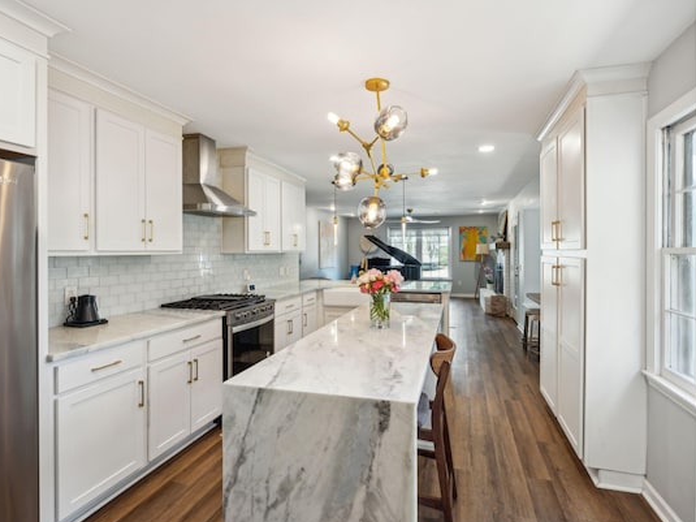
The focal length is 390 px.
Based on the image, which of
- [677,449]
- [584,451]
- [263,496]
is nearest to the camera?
[263,496]

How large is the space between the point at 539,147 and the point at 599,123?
1795 millimetres

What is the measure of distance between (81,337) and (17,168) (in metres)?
0.96

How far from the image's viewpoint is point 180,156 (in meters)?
3.05

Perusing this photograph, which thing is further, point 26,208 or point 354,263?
point 354,263

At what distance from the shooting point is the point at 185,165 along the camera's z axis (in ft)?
11.3

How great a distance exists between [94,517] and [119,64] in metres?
2.43

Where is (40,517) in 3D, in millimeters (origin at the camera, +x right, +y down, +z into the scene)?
(-1385, 1158, 1808)

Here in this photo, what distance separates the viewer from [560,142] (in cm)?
273

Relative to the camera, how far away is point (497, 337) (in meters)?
6.12

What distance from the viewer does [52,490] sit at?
73.2 inches

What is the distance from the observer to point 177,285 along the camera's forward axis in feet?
11.3

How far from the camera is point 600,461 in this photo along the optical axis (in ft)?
7.29

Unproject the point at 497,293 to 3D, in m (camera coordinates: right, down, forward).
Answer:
(3.42, 0.73, 8.68)

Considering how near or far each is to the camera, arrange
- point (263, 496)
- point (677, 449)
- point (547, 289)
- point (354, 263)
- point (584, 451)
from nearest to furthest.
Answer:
point (263, 496) → point (677, 449) → point (584, 451) → point (547, 289) → point (354, 263)

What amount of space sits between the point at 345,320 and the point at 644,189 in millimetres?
1958

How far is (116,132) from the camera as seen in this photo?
250 cm

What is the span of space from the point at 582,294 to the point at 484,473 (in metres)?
1.26

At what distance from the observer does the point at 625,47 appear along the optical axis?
1.89m

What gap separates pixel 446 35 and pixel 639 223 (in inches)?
58.1

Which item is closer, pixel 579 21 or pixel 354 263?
pixel 579 21

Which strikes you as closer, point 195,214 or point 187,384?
point 187,384

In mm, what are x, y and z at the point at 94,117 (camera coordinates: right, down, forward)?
(-1528, -866, 2361)
